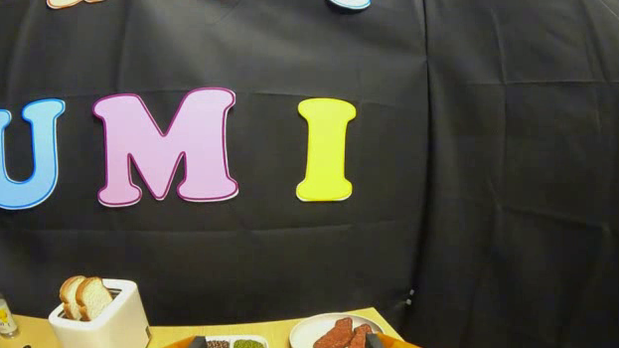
The camera's distance to the point at (125, 181) comes out to 672mm.
The point at (541, 195) has a depth from the camera of 646mm.
From the camera, the point at (222, 158) is more distant than the toaster at (100, 330) by 371mm.
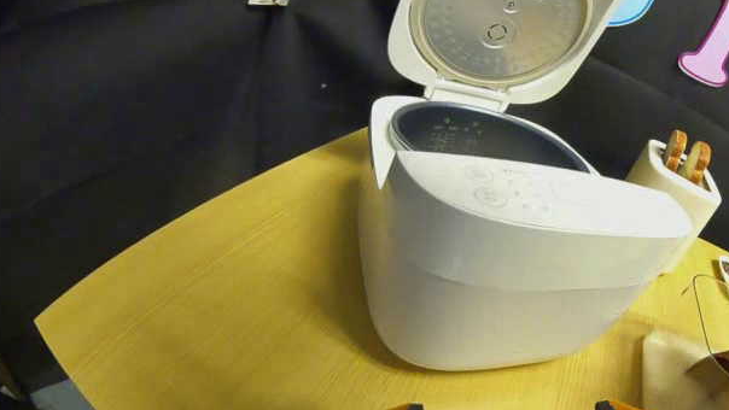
The camera's distance to the open rice cooker at (503, 265) comes out to 197mm.
The bench at (237, 312) has a depth from the camera of 327mm.
From the camera, the point at (490, 17) is more distant than the point at (649, 402) by 141mm.
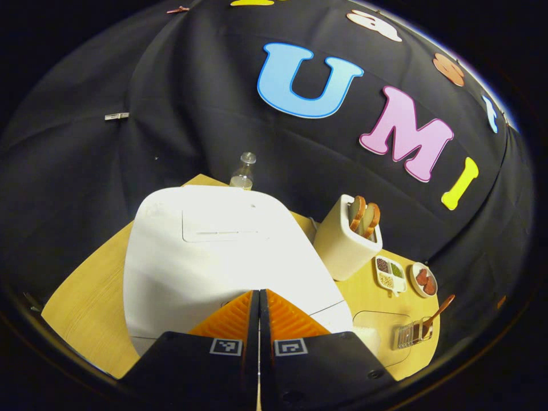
The camera's distance to the point at (282, 235) comes out to 232mm.
The white rice cooker at (210, 251) has a depth from the camera of 178mm.
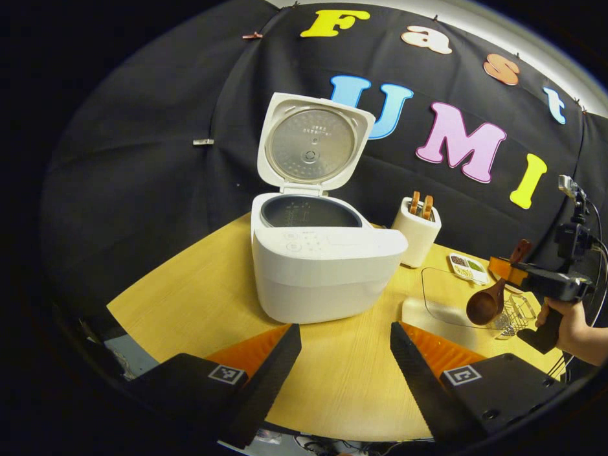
The camera's distance to the white rice cooker at (322, 267) comes out to 238mm.
The wooden table at (199, 300) has a depth from the camera of 344mm.
